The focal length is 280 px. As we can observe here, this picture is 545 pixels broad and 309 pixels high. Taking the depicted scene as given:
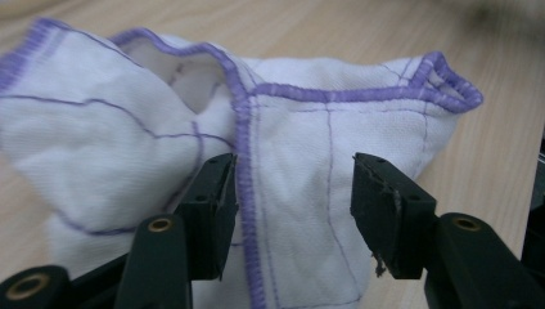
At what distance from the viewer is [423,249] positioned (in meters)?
0.071

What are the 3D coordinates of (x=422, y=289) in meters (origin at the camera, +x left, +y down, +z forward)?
(-0.072, 0.064, 0.132)

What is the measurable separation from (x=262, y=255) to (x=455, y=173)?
0.446 feet

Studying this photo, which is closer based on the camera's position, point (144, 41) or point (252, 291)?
point (252, 291)

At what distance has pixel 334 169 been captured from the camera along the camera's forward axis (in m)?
0.137

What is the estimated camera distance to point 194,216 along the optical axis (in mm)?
70

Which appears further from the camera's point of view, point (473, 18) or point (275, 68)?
point (473, 18)

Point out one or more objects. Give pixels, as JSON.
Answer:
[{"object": "cloth", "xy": [309, 129]}]

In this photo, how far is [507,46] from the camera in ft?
0.816

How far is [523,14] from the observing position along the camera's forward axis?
11.10 inches

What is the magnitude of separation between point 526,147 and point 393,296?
151 mm

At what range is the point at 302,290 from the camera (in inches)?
4.17

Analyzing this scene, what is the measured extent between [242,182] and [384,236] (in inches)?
2.34

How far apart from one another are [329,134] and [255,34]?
106 millimetres

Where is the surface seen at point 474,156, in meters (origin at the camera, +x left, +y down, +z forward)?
(-0.132, 0.001, 0.180)

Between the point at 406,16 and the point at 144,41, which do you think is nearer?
the point at 144,41

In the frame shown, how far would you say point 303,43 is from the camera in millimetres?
210

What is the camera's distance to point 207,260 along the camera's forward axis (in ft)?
0.233
